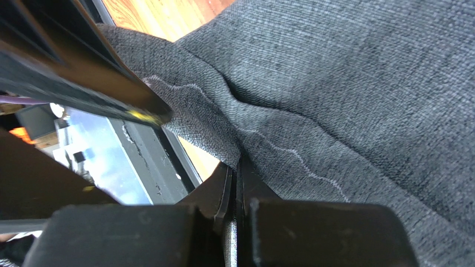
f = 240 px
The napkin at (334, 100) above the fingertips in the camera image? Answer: yes
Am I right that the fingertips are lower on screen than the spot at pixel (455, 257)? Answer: no
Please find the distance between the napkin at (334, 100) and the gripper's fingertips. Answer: approximately 72 mm
